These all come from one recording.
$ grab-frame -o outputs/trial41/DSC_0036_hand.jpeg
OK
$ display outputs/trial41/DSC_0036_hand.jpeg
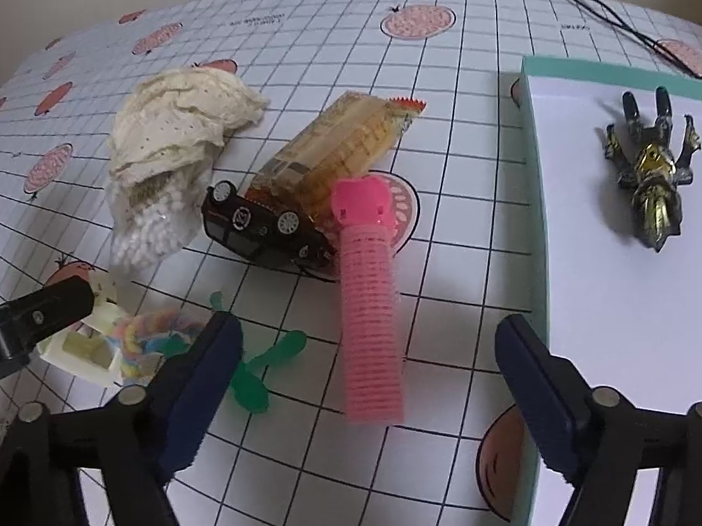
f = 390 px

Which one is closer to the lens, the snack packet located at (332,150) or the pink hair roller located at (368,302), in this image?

Looking at the snack packet located at (332,150) and the pink hair roller located at (368,302), what sits nearer the lens is the pink hair roller.

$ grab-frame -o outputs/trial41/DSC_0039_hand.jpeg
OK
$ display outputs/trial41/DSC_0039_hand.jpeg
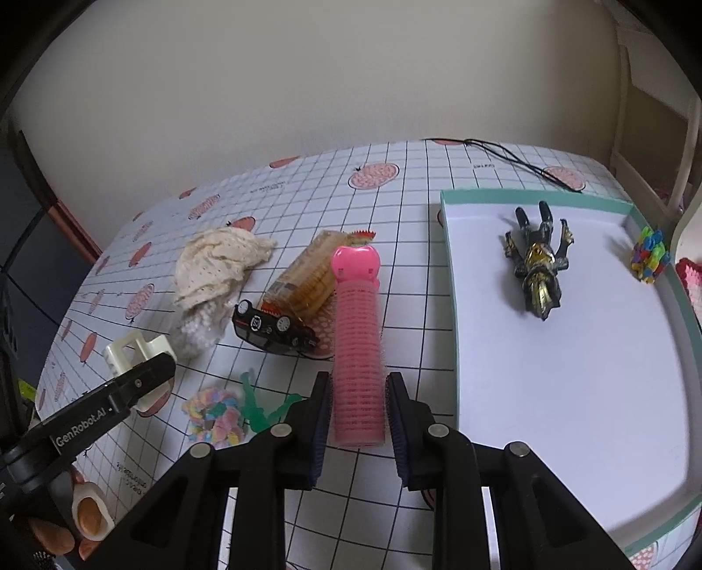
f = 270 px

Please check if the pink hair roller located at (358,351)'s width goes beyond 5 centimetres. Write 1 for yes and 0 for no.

0

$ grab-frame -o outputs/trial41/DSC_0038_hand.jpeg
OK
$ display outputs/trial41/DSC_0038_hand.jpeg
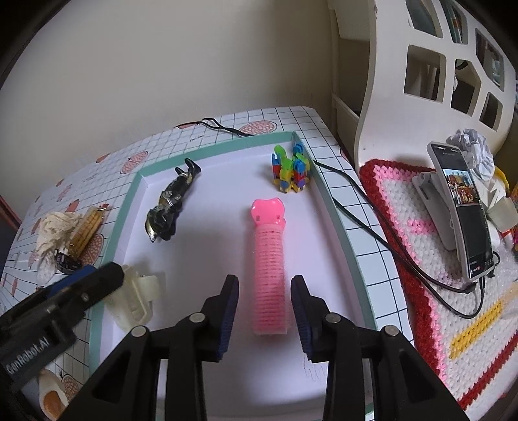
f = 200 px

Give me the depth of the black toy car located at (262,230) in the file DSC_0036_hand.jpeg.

The distance between the lens and the black toy car located at (262,230) in the file DSC_0036_hand.jpeg is 16.6 centimetres.

